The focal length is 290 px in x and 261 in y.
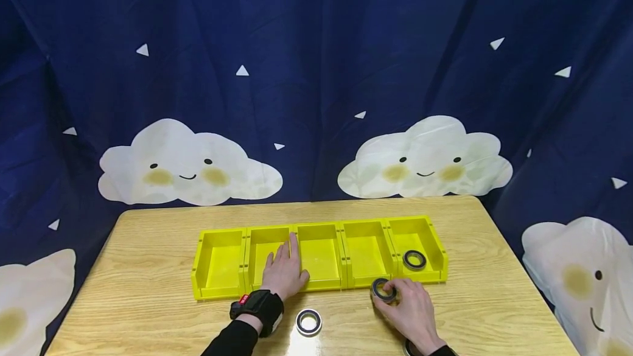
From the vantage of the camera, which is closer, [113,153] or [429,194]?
[113,153]

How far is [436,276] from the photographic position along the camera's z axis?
63.6cm

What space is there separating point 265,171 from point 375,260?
354mm

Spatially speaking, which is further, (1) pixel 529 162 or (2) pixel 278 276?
(1) pixel 529 162

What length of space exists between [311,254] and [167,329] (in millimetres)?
335

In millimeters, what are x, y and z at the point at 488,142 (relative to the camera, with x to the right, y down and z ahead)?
(401, -91, 695)

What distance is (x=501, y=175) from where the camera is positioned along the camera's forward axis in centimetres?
79.7

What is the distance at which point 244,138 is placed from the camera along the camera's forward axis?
645 mm

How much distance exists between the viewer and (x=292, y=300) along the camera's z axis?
619 mm

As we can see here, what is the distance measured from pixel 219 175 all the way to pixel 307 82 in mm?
353

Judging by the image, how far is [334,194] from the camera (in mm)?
800

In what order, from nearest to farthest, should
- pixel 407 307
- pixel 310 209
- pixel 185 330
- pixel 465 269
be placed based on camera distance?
pixel 407 307 → pixel 185 330 → pixel 465 269 → pixel 310 209

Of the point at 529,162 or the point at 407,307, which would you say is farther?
the point at 529,162

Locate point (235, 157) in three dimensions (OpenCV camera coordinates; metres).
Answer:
(-0.193, -0.054, 0.686)

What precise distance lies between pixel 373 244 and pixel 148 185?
1.919 feet

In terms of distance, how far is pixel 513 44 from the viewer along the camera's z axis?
0.518 meters

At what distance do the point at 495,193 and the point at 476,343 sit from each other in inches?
16.87

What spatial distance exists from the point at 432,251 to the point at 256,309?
41.6 cm

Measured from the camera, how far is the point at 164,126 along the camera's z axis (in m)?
0.606

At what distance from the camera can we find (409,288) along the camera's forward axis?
538 mm

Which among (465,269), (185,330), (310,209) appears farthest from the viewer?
(310,209)

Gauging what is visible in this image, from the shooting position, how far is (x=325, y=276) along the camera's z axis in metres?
0.659

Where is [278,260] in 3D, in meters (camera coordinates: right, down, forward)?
(-0.078, 0.188, 0.599)
